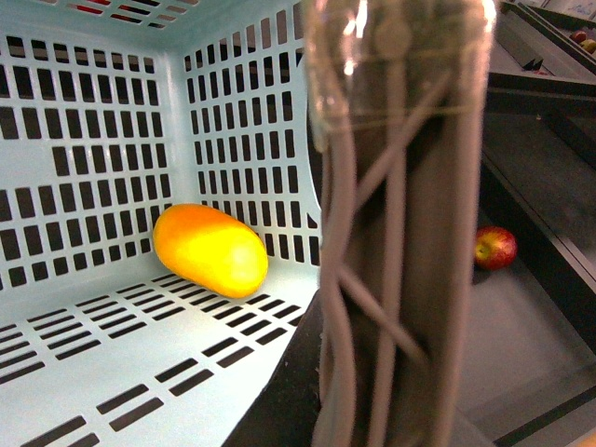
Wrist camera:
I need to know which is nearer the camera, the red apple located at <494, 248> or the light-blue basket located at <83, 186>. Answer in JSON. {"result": "light-blue basket"}
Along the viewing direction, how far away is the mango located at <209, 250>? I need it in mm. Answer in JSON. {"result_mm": 293}
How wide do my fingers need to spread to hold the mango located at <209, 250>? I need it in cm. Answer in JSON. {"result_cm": 6.5}
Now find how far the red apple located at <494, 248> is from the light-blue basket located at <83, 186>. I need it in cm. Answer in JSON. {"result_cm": 66.3}
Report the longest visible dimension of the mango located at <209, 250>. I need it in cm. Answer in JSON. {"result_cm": 10.4}
